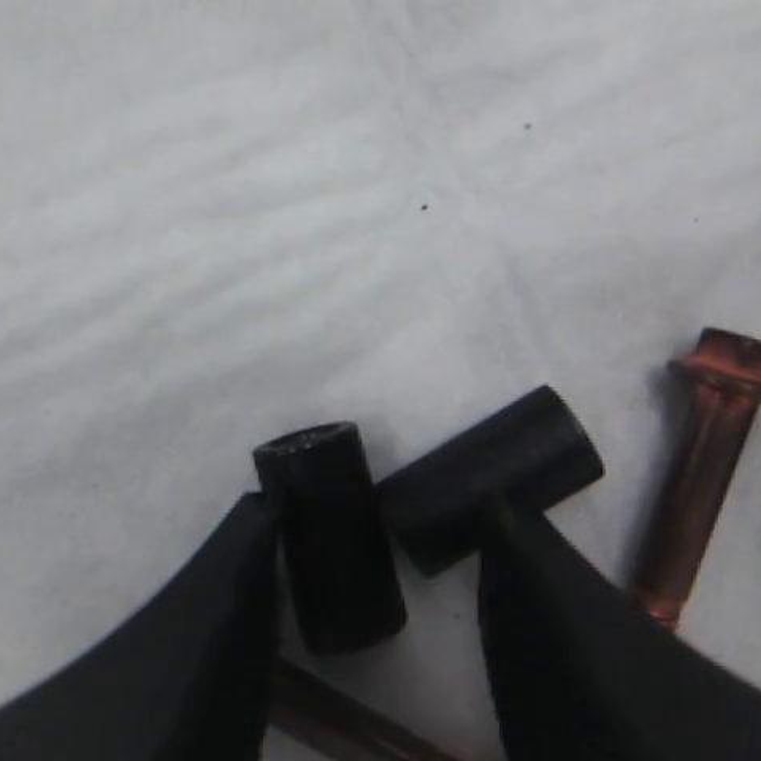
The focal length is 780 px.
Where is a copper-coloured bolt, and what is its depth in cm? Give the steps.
Position in the image: (712, 460)
Opposite edges: (629, 575), (760, 340)
Span in pixels = sqrt((760 - 629)^2 + (575 - 340)^2) = 269 px
True span ≈ 4.8 cm
Distance = focal length * true span / span in pixels = 780 * 4.8 / 269 = 13.9 cm
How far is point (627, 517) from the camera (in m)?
0.142
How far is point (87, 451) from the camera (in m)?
0.137
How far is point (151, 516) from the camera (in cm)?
13.8
